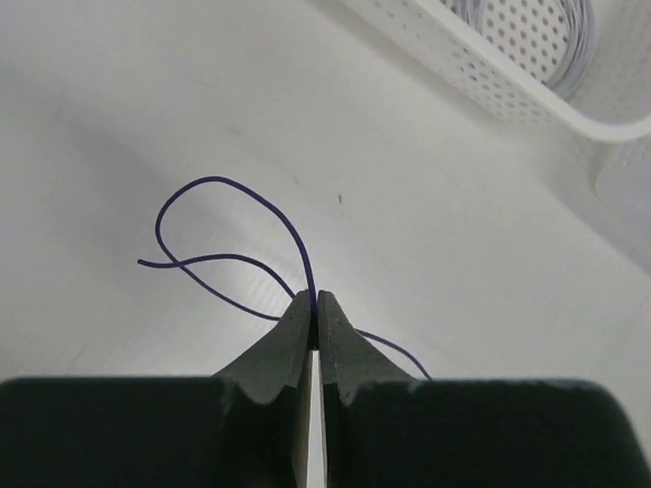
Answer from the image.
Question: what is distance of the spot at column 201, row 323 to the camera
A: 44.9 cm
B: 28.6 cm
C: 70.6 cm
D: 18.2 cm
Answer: B

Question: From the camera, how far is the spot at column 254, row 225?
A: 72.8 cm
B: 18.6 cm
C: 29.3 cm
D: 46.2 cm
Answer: C

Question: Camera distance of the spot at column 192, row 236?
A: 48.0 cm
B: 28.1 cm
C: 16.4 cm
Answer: B

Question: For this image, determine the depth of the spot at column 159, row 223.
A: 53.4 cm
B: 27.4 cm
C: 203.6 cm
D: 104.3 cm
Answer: B

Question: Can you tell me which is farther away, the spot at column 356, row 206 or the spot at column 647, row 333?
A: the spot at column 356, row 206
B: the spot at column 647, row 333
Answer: B

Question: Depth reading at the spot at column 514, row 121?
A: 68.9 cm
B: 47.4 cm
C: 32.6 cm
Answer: C

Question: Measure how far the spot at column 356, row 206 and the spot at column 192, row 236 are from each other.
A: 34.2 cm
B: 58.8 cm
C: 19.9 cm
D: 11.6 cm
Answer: D

